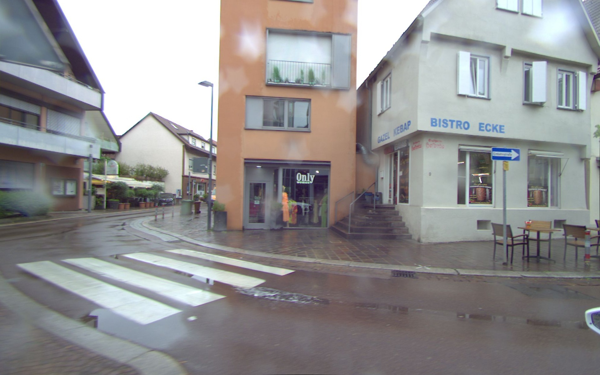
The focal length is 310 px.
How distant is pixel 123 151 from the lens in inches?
1545

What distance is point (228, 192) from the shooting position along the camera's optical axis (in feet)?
42.6

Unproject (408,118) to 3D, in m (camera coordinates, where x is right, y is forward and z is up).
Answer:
(3.47, 10.08, 2.23)

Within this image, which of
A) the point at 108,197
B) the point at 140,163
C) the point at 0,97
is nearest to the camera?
the point at 0,97

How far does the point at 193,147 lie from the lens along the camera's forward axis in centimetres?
4028

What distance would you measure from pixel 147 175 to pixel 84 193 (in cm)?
979

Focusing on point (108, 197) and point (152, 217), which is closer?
point (152, 217)

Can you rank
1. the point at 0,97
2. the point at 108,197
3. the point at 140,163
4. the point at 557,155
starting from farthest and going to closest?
the point at 140,163 → the point at 108,197 → the point at 0,97 → the point at 557,155

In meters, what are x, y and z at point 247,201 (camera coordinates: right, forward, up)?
(-2.48, 13.81, -0.50)

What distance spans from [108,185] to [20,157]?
8183mm

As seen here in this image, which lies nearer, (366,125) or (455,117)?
(455,117)

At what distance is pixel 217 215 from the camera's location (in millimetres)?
12447

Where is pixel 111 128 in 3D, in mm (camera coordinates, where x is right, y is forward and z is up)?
(-23533, 37906, 7253)

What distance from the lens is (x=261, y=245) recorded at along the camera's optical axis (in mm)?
13626

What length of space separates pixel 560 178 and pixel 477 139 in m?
4.00

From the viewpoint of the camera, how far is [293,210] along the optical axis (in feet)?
44.8

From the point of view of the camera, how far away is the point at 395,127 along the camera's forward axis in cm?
1096

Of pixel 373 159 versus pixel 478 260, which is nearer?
pixel 478 260

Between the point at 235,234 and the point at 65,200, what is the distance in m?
16.2

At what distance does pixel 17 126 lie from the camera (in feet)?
54.7

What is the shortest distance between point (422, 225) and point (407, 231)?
666 mm

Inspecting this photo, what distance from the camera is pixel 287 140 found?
43.6ft

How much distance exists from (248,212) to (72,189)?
15756 mm
